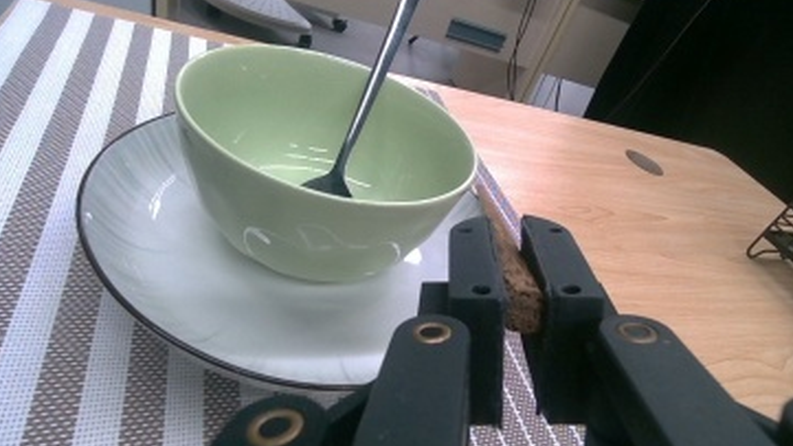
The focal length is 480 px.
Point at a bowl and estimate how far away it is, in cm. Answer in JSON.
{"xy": [266, 97], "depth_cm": 22.2}
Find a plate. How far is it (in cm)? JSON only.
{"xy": [286, 332], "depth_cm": 18.5}
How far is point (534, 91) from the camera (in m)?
1.90
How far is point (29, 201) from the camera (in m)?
0.19
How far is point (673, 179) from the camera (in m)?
0.53
